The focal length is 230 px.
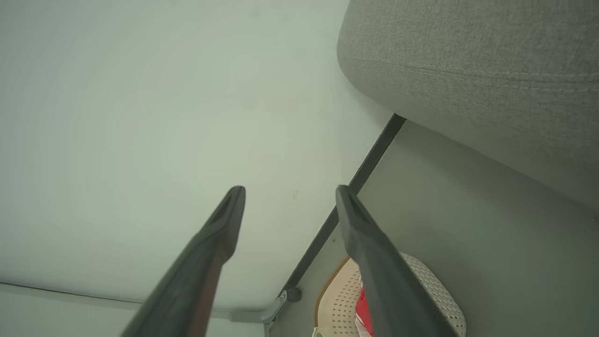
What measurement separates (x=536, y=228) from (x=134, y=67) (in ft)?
2.646

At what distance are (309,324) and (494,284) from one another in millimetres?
644

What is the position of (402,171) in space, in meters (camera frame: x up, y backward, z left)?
(0.042, -0.638, -0.284)

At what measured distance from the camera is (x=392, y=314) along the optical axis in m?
0.058

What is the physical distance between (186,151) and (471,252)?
2.245ft

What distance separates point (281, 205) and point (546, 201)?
61.5cm

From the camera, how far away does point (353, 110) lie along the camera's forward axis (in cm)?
62.7

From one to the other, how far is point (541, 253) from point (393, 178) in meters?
0.363

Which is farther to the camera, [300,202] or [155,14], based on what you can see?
[300,202]

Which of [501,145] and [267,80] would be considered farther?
[267,80]

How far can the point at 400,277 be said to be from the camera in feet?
0.211

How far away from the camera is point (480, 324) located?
0.387 m

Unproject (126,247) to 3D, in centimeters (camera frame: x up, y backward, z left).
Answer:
(-19.6, -72.4, 56.3)

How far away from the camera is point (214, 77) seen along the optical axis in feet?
1.689

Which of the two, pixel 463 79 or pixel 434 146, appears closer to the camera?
pixel 463 79

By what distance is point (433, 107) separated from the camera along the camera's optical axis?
26.4 cm

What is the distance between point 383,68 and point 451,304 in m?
0.423

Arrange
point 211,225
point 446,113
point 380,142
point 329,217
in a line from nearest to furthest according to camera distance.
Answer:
point 211,225
point 446,113
point 380,142
point 329,217

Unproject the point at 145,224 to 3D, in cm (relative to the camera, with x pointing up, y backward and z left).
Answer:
(-11.6, -69.2, 47.5)

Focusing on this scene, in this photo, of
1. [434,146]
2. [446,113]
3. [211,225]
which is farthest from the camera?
[434,146]

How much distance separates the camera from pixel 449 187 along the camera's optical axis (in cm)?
50.7

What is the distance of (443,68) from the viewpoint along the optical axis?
20.9 centimetres

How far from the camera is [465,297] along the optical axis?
42.2 cm
